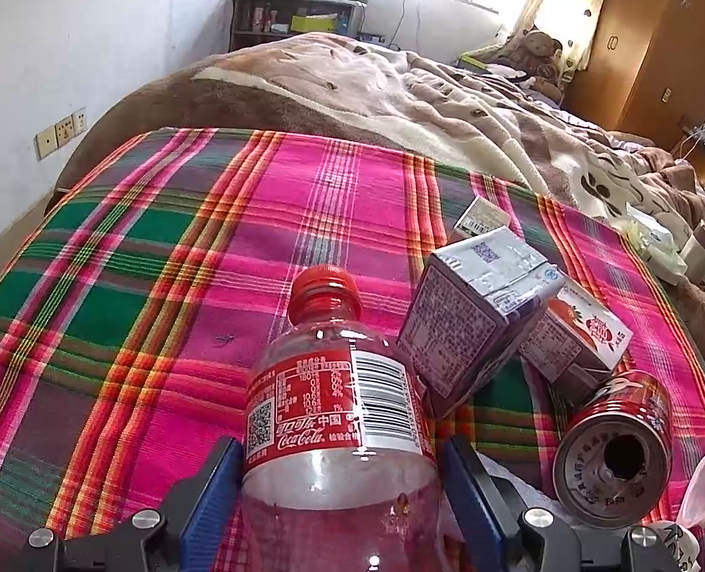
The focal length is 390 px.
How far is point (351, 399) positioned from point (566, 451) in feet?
0.294

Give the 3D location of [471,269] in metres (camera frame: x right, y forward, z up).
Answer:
(0.041, 0.129, 0.007)

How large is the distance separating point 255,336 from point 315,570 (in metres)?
0.119

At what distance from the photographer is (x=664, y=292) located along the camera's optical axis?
321 mm

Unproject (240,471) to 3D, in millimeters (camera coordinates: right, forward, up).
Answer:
(-34, 102, -55)

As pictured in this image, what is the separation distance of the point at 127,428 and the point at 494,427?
0.164m

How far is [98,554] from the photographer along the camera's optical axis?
53mm

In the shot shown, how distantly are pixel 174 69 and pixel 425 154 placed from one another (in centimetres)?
154.9

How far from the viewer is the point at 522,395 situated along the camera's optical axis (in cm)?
18.2

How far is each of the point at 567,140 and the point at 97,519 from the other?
950mm

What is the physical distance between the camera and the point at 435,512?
89 millimetres

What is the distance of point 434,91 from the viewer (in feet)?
2.748

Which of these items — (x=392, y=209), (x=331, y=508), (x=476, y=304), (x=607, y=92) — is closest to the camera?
(x=331, y=508)

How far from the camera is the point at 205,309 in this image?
0.597 ft

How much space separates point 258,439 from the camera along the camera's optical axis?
9.8 cm

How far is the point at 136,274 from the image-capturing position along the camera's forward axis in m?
0.189

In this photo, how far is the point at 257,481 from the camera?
0.089m

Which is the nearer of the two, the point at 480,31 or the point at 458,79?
the point at 458,79

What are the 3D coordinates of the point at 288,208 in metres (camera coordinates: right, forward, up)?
(-0.043, 0.256, 0.053)

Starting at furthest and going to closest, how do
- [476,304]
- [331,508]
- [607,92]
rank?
[607,92] > [476,304] > [331,508]

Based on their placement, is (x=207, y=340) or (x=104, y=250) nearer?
(x=207, y=340)

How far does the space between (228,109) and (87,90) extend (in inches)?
39.19
